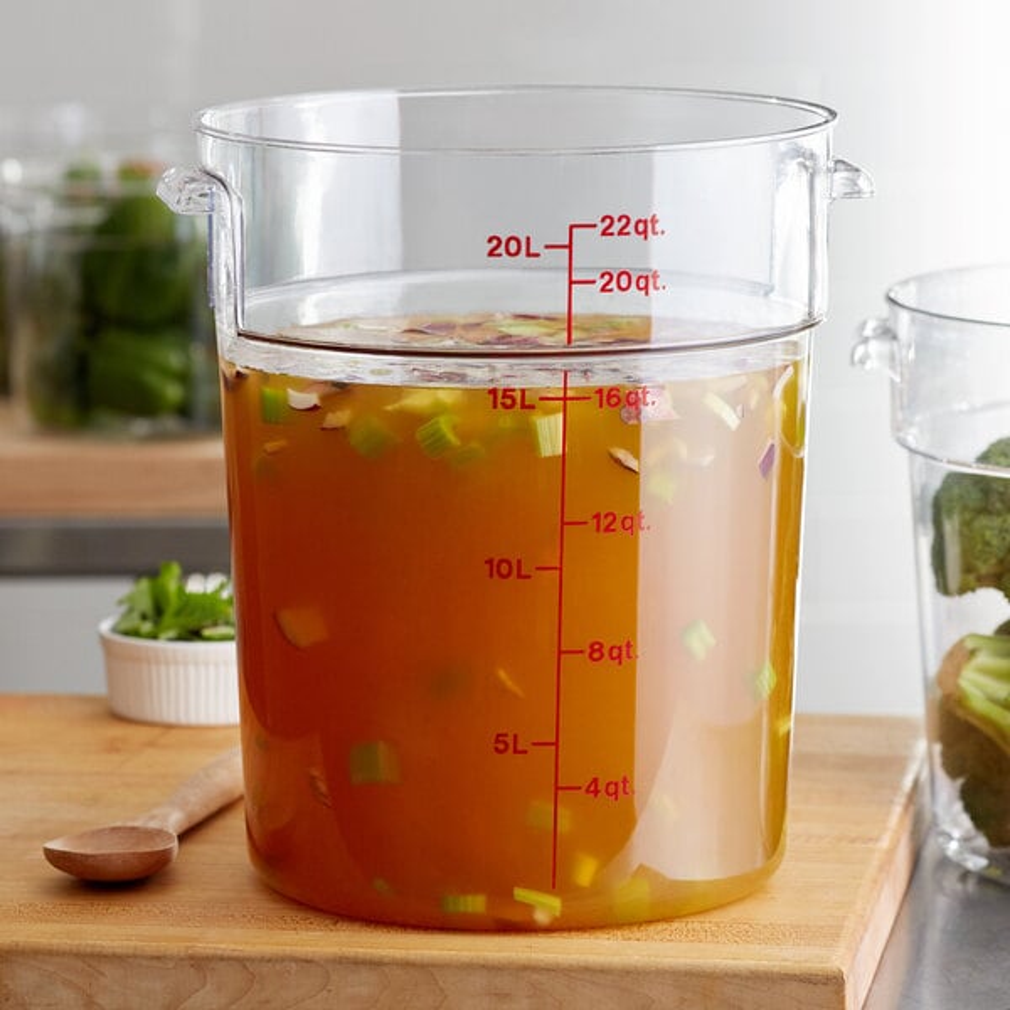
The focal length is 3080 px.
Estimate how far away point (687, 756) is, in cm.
144.8
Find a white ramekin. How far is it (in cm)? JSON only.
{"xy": [170, 679], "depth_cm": 177.8}
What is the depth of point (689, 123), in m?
1.558
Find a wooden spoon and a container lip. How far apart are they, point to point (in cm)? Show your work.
Wooden spoon: pixel (148, 829), depth ≈ 153.4 cm
Container lip: pixel (527, 90), depth ≈ 157.7 cm
Offset in the image plane ≈ 41.9 cm
Depth offset = 157.7 − 153.4 = 4.3 cm
Distance = √(offset in the image plane² + depth offset²) = √(41.9² + 4.3²) = 42.1 cm
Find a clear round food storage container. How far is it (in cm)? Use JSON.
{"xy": [519, 492], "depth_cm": 139.1}
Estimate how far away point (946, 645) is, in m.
1.577
